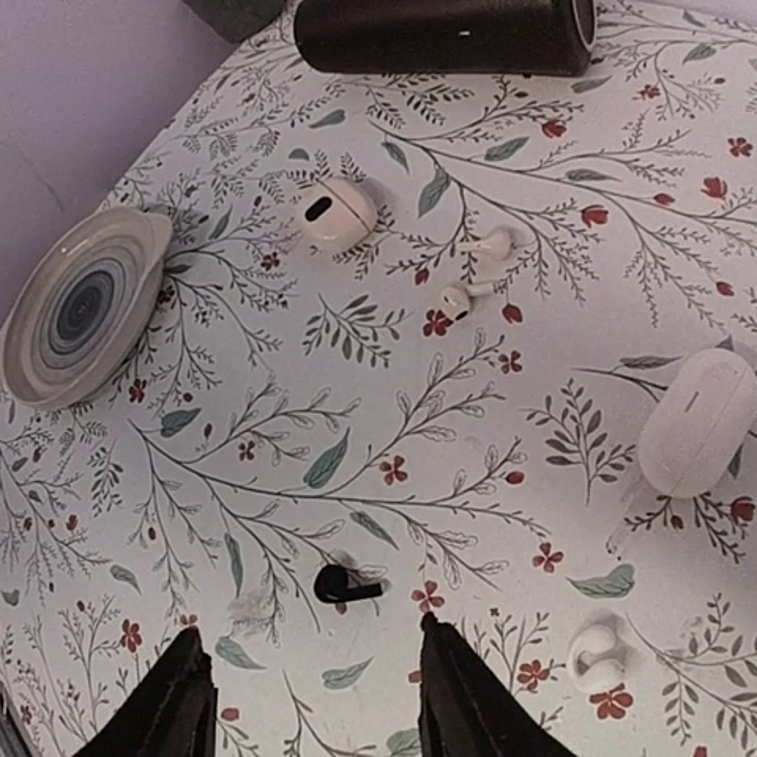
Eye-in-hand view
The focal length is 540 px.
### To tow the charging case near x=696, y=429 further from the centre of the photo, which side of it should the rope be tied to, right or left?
right

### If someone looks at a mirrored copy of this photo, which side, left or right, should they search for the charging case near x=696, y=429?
left

